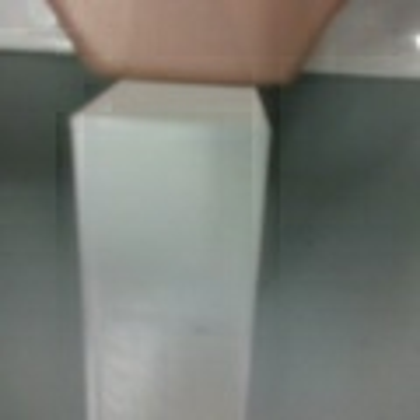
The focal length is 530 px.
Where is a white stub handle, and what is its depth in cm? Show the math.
Pixel: (169, 264)
Opposite edges: (82, 250), (257, 250)
Size in pixels = 257 - 82 = 175 px
True size ≈ 1.8 cm
Distance from the camera = focal length × true size / size in pixels = 530 × 1.8 / 175 = 5.5 cm
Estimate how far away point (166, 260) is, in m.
0.056
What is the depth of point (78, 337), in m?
0.152
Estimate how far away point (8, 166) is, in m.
0.135
